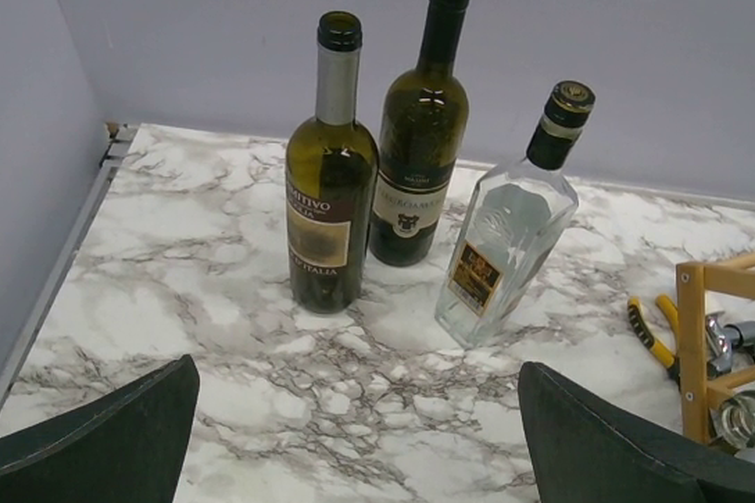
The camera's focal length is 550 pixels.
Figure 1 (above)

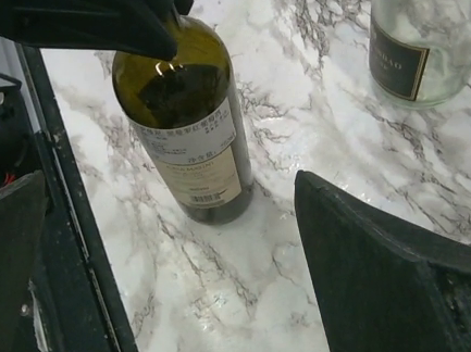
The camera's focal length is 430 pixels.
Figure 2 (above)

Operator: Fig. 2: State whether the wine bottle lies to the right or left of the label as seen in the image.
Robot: left
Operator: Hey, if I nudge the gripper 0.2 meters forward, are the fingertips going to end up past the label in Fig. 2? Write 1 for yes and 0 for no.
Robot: 1
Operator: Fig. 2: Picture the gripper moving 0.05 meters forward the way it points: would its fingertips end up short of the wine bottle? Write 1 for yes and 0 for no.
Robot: 1
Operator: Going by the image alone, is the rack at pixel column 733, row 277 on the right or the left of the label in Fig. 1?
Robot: right
